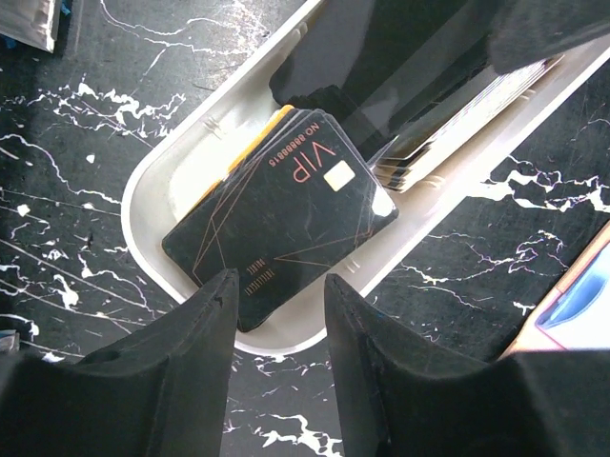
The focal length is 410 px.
The difference in camera distance, the surface at (478, 225) minus the surface at (355, 199), is nine centimetres.
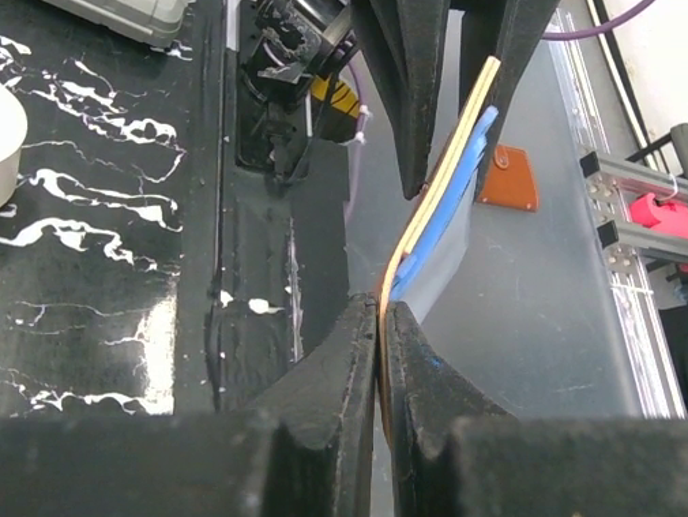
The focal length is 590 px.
The difference in camera distance, the surface at (89, 231) minus the surface at (131, 442), is forty-two centimetres.
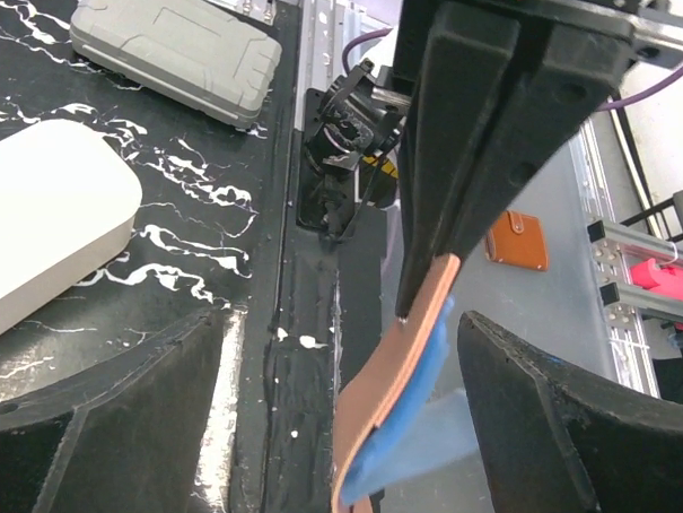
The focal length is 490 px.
The difference in camera distance, the surface at (515, 261) minus the surface at (300, 441), is twenty centimetres.
